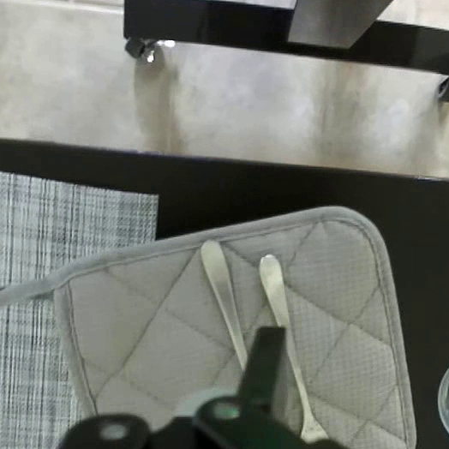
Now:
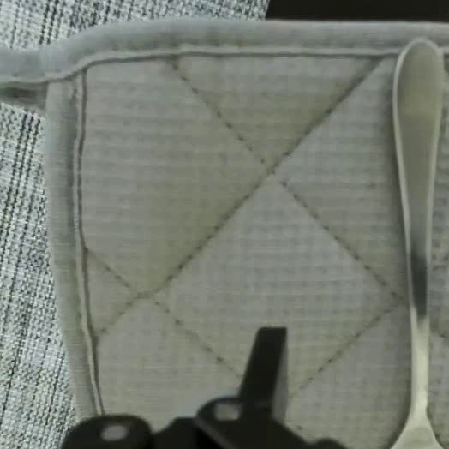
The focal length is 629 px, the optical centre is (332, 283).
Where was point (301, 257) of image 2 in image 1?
[182, 341]
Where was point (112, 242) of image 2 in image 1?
[93, 353]
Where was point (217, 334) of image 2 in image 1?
[152, 385]
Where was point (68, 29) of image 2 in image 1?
[52, 243]
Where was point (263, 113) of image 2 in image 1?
[150, 282]
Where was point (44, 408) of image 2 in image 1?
out of view
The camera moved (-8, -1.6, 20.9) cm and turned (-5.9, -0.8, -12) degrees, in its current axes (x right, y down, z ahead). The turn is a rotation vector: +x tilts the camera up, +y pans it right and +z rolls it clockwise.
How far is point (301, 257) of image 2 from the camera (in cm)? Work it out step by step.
Same point in image 1: (182, 341)
Lens distortion: small
With the camera's turn undone = (182, 341) rotated by (5.9, 0.8, 12) degrees = (189, 245)
Disparity in x = 189 - 301 = -112 px
Pixels from centre = 189 - 332 = -143 px
Depth = (focal length * move right - pixels from centre * move ahead) / disparity = (629 * (-8) - (-143) * 20.9) / (-112) = (-5032 - (-2988.7)) / (-112) = -2043.3 / (-112) = 18.2 cm
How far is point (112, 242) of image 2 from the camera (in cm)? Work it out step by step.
Same point in image 1: (93, 353)
Lens distortion: small
With the camera's turn undone = (93, 353) rotated by (5.9, 0.8, 12) degrees = (101, 238)
Disparity in x = 101 - 112 = -11 px
Pixels from centre = 101 - 332 = -231 px
Depth = (focal length * move right - pixels from centre * move ahead) / disparity = (629 * (-8) - (-231) * 20.9) / (-11) = (-5032 - (-4827.9)) / (-11) = -204.1 / (-11) = 18.6 cm
